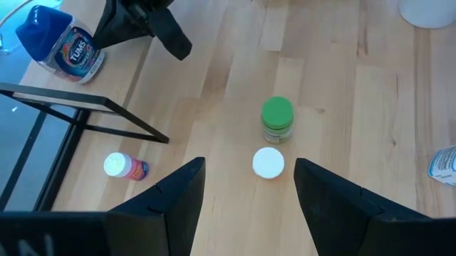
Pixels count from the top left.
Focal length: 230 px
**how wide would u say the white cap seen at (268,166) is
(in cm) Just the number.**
4.4

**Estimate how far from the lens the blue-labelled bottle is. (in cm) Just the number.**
29.5

